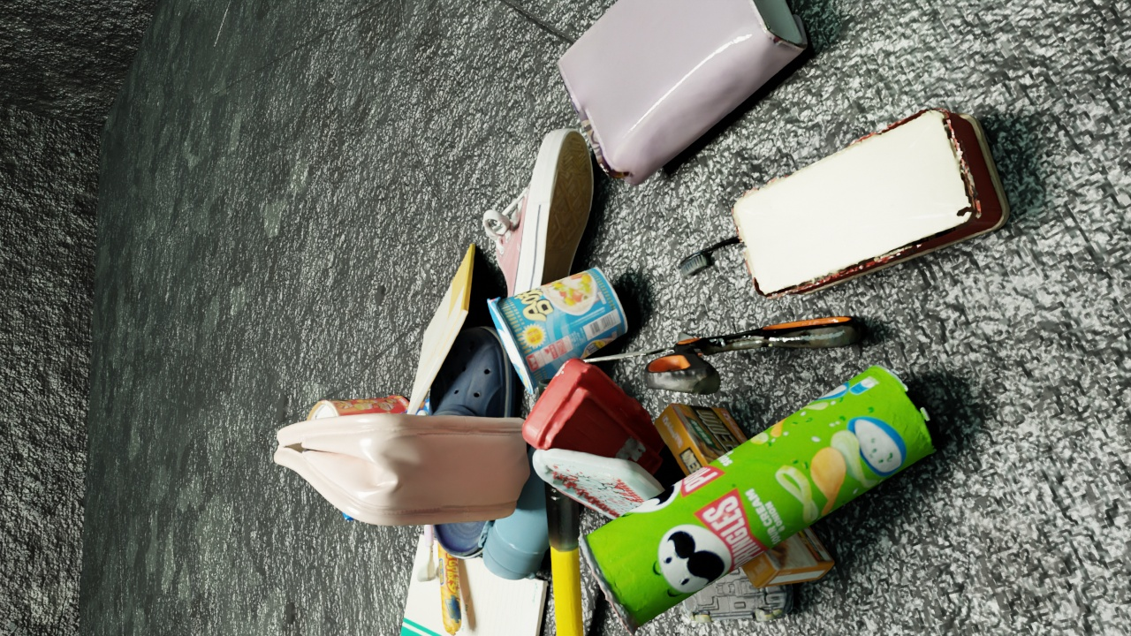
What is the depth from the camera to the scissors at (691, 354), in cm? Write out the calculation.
Opposite edges: (583, 361), (858, 321)
Actual size across the view ≈ 21.1 cm
Size in pixels = √((858 - 583)² + (361 - 321)²) = 278 px
Focal length ≈ 810 px
Depth = focal length × actual size / size in pixels = 810 × 21.1 / 278 = 61.5 cm
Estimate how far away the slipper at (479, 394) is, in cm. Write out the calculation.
Opposite edges: (473, 327), (473, 555)
Actual size across the view ≈ 24.8 cm
Size in pixels = 555 - 327 = 228 px
Depth = focal length × actual size / size in pixels = 810 × 24.8 / 228 = 88.1 cm
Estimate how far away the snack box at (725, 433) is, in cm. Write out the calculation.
Opposite edges: (674, 402), (800, 583)
Actual size across the view ≈ 16.8 cm
Size in pixels = √((800 - 674)² + (583 - 402)²) = 221 px
Depth = focal length × actual size / size in pixels = 810 × 16.8 / 221 = 61.6 cm
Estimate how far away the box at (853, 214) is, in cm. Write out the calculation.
Opposite edges: (743, 251), (994, 162)
Actual size across the view ≈ 18.8 cm
Size in pixels = √((994 - 743)² + (251 - 162)²) = 266 px
Depth = focal length × actual size / size in pixels = 810 × 18.8 / 266 = 57.2 cm
